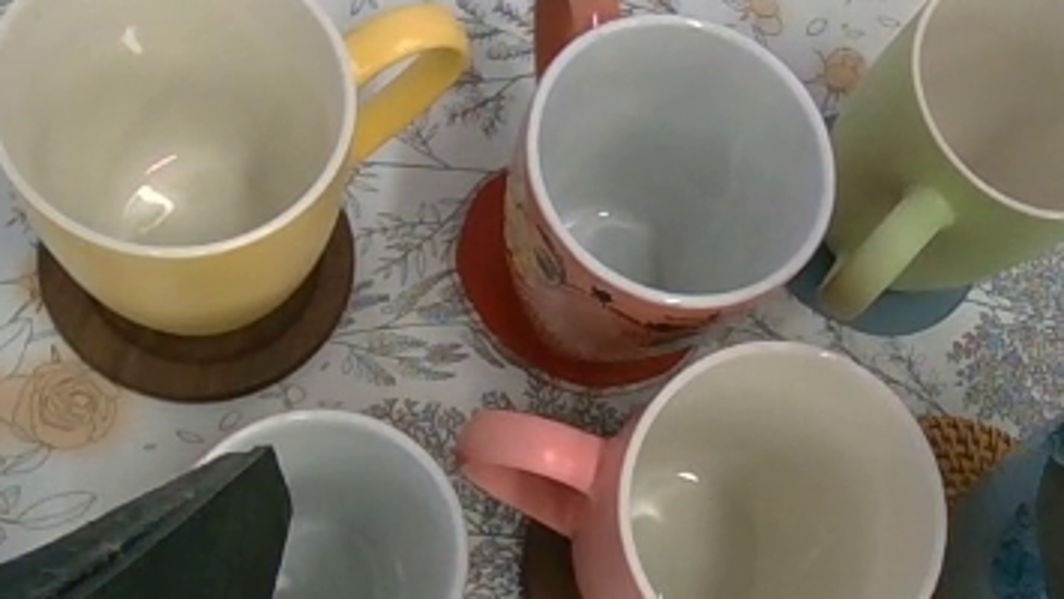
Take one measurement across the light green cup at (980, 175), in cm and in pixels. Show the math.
Physical size ≈ 7.5 cm
Edges: (891, 42), (1034, 256)
Apparent size = sqrt((1034 - 891)^2 + (256 - 42)^2) = 257 px
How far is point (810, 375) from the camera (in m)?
0.323
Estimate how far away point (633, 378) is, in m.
0.418
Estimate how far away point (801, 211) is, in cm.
34.3
